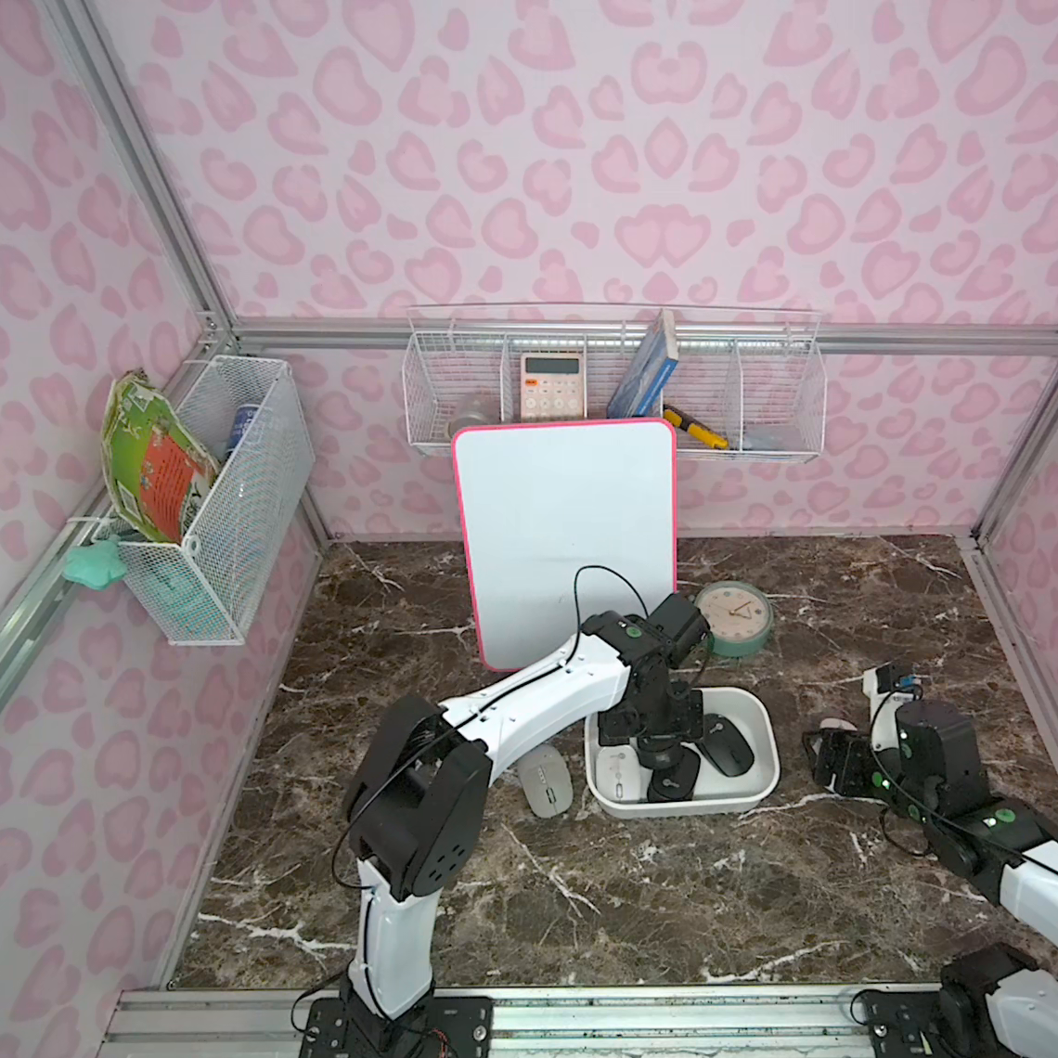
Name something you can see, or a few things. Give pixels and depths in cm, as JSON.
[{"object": "black mouse rounded", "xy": [723, 745], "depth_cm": 94.8}]
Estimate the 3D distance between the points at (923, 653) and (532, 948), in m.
0.706
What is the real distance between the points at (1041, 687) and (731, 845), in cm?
56.5
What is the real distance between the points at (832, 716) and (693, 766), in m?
0.230
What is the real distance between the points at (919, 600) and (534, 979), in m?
0.810
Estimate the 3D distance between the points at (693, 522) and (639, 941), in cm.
70.7
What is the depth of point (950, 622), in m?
1.111
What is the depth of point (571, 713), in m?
0.597
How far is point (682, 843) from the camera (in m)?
0.887
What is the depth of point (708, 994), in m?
0.780
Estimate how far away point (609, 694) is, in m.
0.629
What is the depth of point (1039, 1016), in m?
0.593
